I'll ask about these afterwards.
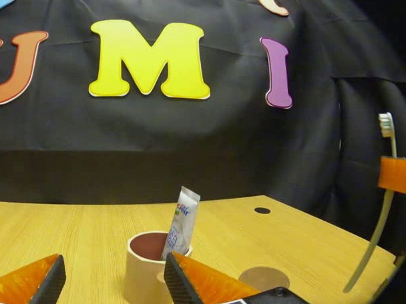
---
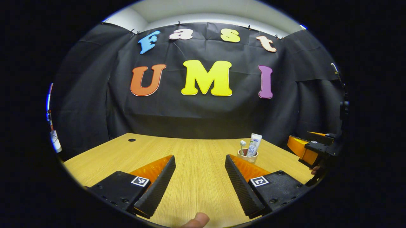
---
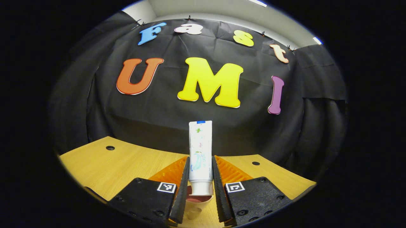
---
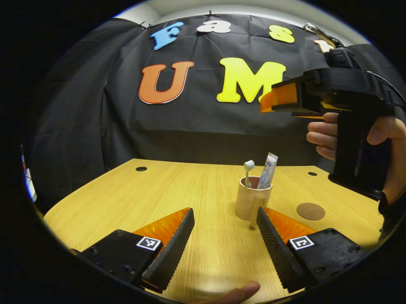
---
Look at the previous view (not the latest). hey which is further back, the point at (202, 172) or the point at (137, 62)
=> the point at (137, 62)
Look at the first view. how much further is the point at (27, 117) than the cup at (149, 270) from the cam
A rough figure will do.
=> around 222 millimetres
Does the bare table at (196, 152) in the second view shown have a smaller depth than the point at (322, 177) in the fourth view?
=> yes
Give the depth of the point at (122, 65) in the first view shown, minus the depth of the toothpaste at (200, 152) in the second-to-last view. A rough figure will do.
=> 369 millimetres
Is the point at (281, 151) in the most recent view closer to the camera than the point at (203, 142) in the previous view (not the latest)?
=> no
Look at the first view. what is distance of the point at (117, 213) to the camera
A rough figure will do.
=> around 451 millimetres
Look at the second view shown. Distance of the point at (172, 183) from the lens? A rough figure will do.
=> around 171 millimetres
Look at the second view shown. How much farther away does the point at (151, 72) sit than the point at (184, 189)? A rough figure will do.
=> around 341 millimetres
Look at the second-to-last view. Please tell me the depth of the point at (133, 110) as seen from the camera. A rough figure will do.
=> around 437 millimetres
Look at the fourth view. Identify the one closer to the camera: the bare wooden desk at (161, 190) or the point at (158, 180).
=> the bare wooden desk at (161, 190)
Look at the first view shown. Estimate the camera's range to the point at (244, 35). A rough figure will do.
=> around 667 millimetres
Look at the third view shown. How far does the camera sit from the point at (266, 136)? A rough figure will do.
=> around 549 millimetres
